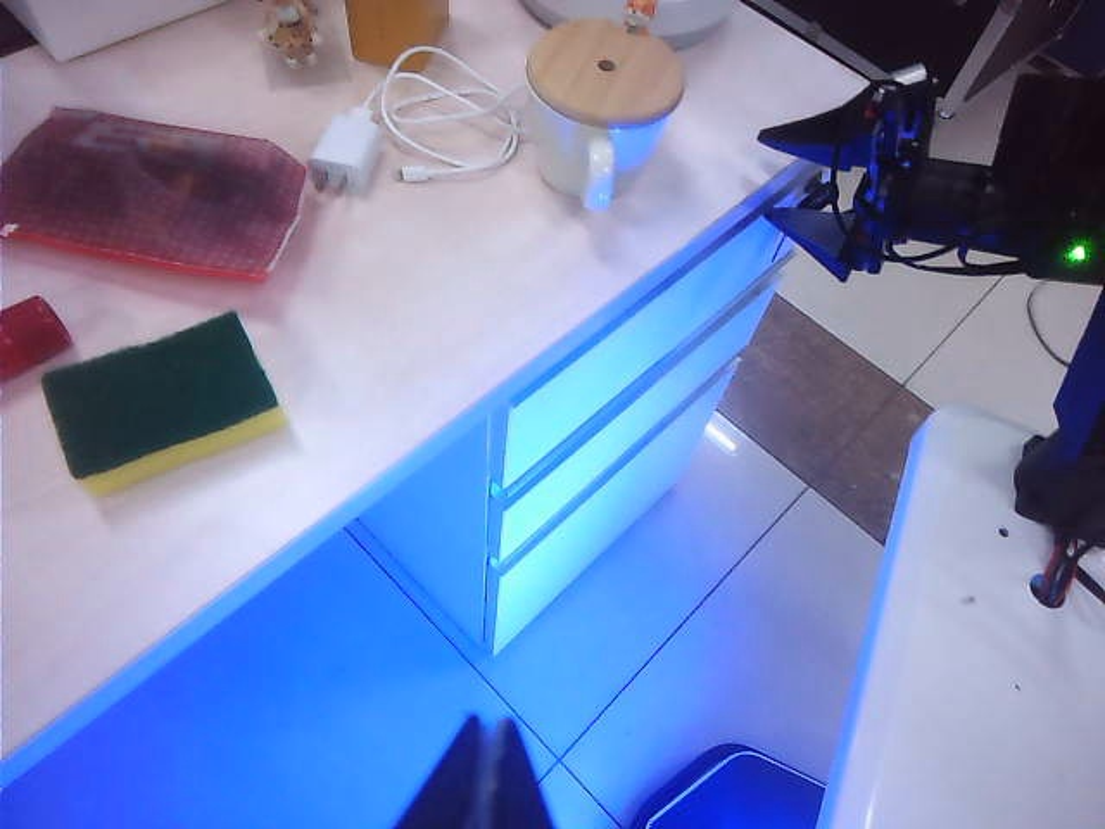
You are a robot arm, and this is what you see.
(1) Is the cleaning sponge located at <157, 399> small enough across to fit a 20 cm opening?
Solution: yes
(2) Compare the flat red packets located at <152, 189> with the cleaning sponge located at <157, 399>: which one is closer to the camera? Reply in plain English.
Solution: The nearer one is the cleaning sponge.
